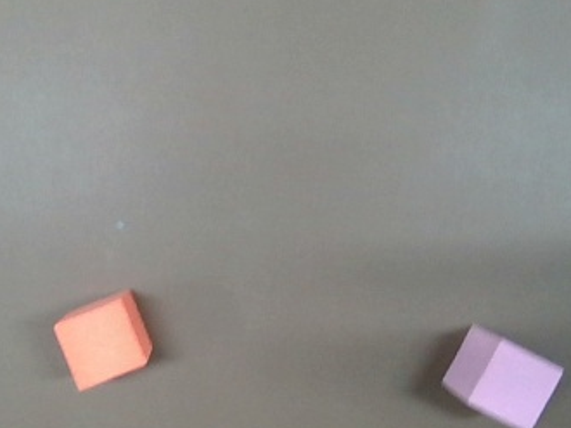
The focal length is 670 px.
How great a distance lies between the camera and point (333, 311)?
628 millimetres

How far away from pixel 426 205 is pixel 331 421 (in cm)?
21.9

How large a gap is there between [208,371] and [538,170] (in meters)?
0.354

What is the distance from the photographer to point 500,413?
1.908 ft

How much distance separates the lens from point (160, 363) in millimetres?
612

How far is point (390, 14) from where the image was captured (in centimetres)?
62.6

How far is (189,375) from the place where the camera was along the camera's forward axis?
2.018 ft

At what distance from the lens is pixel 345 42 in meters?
0.622

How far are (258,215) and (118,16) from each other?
0.723 feet

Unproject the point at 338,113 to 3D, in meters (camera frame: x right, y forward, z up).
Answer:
(0.046, 0.623, 0.091)

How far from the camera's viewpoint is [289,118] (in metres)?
0.618

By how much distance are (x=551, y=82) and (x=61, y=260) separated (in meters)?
0.474

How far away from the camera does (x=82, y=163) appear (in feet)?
1.961

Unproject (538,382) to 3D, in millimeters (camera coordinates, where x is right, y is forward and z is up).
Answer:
(209, 585, -140)

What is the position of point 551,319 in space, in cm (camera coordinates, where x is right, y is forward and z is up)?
(24.3, 65.1, -9.8)

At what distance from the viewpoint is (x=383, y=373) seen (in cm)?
63.5

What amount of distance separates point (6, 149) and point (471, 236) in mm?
434

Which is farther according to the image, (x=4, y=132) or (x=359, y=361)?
(x=359, y=361)

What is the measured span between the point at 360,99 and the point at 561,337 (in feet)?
0.944

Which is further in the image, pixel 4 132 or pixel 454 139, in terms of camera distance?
pixel 454 139
